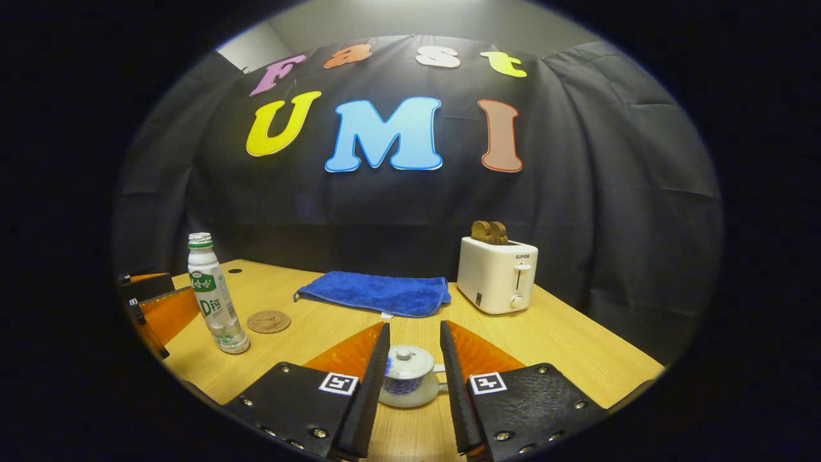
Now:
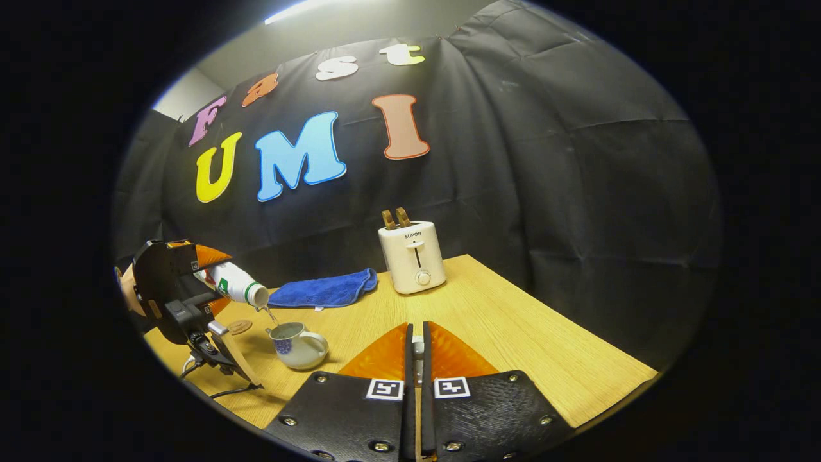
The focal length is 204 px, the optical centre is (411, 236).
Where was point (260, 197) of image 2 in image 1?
[328, 167]
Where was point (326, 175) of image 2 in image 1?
[418, 164]
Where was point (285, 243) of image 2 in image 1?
[344, 226]
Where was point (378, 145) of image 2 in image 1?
[475, 148]
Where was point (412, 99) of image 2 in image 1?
[514, 111]
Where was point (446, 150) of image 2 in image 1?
[535, 173]
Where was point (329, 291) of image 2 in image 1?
[403, 297]
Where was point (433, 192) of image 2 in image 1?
[515, 212]
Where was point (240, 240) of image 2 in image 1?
[288, 209]
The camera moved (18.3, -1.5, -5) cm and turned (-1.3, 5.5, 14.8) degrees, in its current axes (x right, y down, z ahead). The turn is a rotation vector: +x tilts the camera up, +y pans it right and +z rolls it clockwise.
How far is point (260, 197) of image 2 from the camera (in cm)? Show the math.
Match in image 1: (328, 167)
Lens distortion: too large to triangulate
Estimated depth ~ 59.4 cm
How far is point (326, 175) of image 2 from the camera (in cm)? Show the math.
Match in image 1: (418, 164)
Lens distortion: too large to triangulate
Estimated depth ~ 62.2 cm
